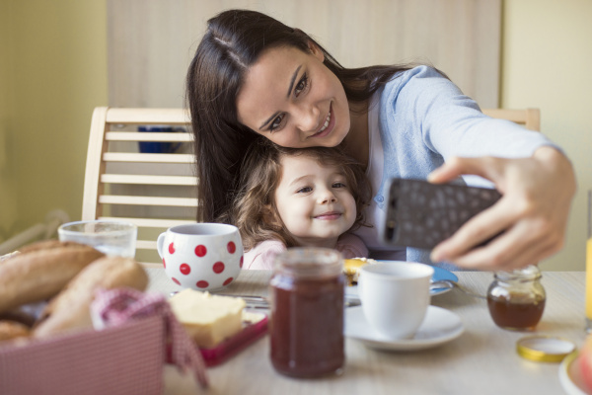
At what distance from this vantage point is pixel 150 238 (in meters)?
2.61

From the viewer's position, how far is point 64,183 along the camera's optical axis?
2549 mm

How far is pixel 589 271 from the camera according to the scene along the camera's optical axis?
726mm

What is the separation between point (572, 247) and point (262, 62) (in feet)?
5.70

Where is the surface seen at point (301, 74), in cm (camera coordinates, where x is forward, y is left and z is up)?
(126, -1, 26)

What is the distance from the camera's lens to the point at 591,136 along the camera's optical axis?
235cm

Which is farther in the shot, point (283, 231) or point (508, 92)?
point (508, 92)

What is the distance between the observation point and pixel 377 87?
4.91 feet

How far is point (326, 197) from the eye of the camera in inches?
52.7

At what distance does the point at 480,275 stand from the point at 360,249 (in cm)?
45

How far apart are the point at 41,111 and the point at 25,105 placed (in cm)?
7

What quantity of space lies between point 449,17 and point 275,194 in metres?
1.33

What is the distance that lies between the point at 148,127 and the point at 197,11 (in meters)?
0.55

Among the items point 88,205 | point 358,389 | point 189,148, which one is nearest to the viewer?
point 358,389

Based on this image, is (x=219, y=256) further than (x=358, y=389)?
Yes

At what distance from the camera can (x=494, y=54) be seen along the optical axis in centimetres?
235

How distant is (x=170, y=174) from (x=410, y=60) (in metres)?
1.08

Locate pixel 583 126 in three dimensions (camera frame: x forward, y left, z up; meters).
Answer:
(2.34, -1.15, 0.28)

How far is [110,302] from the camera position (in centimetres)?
51

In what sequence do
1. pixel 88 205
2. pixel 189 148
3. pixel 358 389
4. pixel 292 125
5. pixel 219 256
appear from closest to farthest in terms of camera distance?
pixel 358 389 < pixel 219 256 < pixel 292 125 < pixel 88 205 < pixel 189 148

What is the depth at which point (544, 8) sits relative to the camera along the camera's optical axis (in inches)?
90.5

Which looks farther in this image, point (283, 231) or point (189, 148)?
point (189, 148)

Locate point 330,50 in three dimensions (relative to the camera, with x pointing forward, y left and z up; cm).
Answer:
(241, -14, 60)
